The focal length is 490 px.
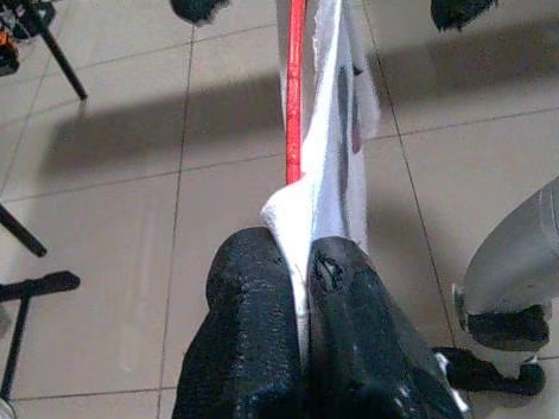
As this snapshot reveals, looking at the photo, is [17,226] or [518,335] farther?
[17,226]

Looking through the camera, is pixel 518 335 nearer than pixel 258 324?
No

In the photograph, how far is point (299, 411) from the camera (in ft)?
0.200

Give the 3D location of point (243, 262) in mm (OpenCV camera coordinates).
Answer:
(-6, 8, 75)

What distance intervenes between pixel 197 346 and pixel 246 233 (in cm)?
2.3

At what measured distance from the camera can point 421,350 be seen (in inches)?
2.63

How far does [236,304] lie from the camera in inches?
2.66

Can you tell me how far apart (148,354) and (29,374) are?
0.267 metres

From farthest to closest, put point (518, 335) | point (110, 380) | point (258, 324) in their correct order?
point (110, 380) > point (518, 335) > point (258, 324)

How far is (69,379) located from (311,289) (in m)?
1.017

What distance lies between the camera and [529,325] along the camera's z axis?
1.827 ft

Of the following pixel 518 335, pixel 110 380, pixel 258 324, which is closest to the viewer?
pixel 258 324

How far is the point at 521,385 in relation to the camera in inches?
30.34

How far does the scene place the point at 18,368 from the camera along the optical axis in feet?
3.193

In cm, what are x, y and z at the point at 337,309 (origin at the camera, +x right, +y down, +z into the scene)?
(0.8, 1.4, 6.8)

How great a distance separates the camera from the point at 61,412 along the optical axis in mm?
906

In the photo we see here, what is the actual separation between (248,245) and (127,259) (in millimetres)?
1052

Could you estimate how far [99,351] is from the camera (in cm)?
95.7

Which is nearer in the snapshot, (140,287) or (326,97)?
(326,97)

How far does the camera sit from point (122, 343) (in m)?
0.957

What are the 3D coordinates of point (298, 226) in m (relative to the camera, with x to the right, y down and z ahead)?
(0.003, 0.003, 0.081)

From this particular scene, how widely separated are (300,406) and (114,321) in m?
1.015

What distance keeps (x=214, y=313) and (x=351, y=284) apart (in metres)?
0.021
